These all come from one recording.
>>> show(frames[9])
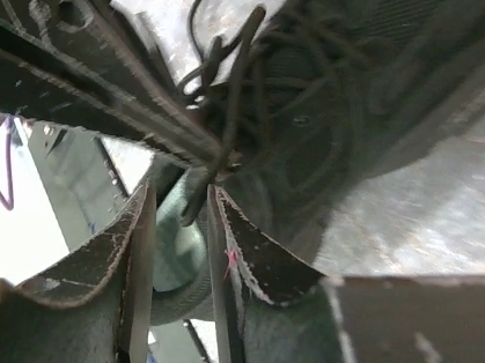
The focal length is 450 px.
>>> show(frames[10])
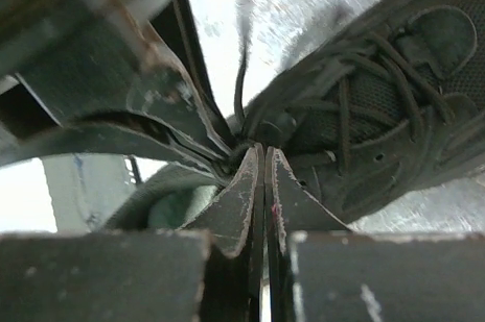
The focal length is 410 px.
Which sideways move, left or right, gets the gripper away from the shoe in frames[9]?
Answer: left
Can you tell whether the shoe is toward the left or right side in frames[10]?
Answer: right
